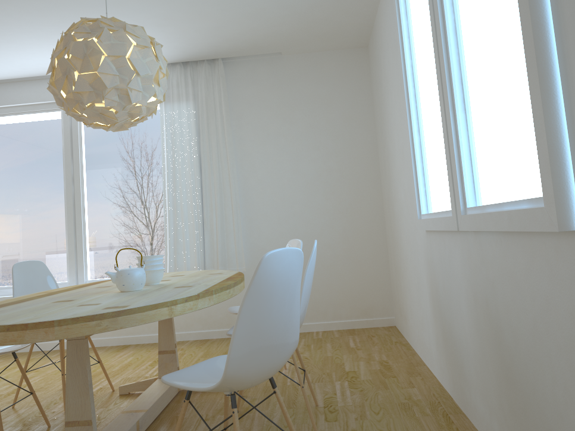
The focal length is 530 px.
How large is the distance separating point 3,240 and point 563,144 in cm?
543

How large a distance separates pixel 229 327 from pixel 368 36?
10.00 feet

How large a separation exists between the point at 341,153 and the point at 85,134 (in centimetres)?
262

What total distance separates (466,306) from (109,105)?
78.8 inches

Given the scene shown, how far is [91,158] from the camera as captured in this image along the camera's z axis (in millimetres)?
5338

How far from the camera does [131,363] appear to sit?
4354 mm

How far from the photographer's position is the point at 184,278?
3195mm

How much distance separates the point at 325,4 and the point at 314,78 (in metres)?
1.14

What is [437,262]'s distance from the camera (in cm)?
294

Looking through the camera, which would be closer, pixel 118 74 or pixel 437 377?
pixel 118 74

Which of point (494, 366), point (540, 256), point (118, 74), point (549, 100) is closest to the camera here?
point (549, 100)

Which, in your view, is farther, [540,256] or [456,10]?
[456,10]

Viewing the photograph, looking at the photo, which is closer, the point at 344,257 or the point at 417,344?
the point at 417,344

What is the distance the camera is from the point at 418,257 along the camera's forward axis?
11.5 feet

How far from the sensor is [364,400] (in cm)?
297

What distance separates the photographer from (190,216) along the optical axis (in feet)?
16.6

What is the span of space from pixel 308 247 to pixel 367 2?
2285mm

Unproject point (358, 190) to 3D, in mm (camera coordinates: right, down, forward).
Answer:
(680, -245, 5074)

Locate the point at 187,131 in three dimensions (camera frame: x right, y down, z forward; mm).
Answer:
(-973, -816, 5098)

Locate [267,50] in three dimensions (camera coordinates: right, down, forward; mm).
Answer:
(-192, -1588, 4972)

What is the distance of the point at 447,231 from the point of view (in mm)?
2632

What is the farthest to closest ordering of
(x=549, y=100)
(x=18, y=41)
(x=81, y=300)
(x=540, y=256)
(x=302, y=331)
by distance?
(x=302, y=331) > (x=18, y=41) > (x=81, y=300) > (x=540, y=256) > (x=549, y=100)

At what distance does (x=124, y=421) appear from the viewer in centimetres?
265
